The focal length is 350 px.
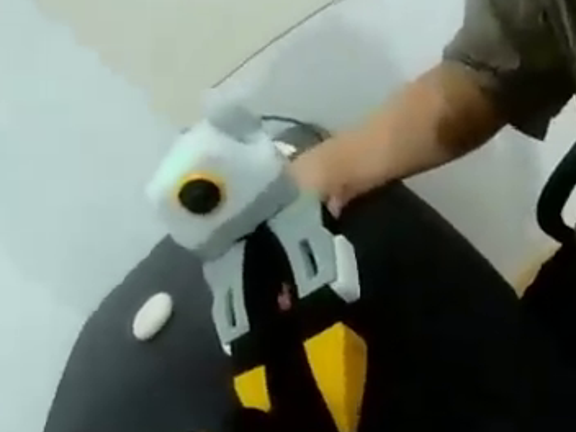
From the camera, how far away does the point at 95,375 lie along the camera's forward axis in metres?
0.420

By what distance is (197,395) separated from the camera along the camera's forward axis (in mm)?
233

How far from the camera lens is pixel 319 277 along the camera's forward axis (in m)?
0.164

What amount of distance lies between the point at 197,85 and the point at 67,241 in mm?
434

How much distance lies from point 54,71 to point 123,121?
0.184m

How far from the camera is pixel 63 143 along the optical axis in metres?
0.573

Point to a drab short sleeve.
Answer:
[517,7]

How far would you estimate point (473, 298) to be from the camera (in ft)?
0.512

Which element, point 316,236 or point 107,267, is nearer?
point 316,236

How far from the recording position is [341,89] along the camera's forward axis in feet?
2.044

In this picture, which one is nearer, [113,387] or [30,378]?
[113,387]

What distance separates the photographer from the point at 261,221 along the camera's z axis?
21.0 cm

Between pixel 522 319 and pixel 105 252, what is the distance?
0.760m

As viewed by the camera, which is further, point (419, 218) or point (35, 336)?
point (35, 336)

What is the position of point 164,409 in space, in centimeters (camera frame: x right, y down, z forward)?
(-10.5, 16.0, 24.5)

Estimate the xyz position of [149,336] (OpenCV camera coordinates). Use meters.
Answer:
(-0.160, 0.134, 0.359)

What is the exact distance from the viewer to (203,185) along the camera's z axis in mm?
185

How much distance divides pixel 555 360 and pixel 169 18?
2.179 feet
